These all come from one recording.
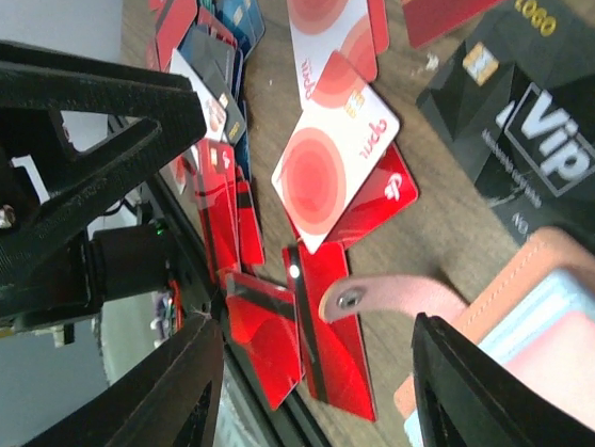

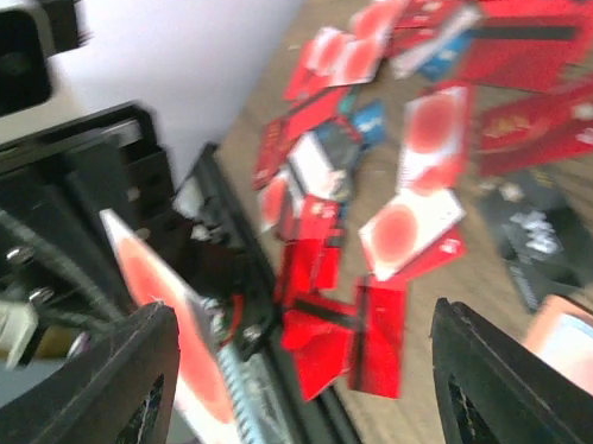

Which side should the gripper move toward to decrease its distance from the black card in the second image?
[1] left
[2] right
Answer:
2
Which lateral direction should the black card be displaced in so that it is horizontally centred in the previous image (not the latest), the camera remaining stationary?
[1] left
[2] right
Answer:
1
